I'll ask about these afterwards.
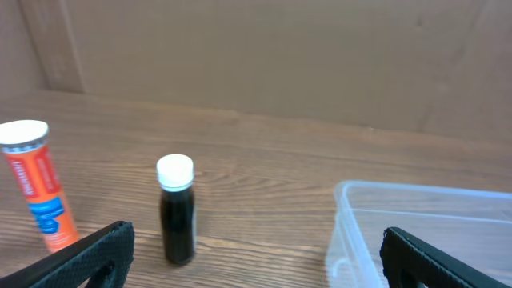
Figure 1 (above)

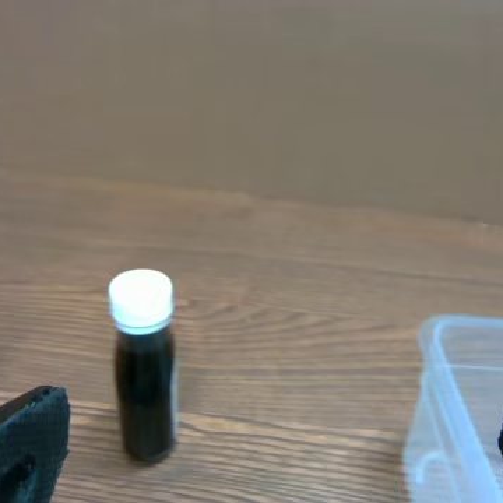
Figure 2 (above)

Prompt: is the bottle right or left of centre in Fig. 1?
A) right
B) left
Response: B

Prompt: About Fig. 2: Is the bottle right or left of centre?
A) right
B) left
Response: B

